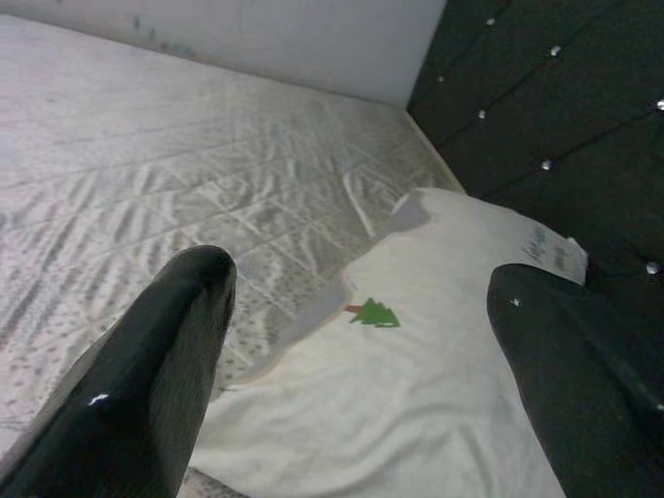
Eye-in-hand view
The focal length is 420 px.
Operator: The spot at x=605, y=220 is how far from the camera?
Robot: 0.689 metres
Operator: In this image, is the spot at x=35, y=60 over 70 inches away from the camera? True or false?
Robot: False
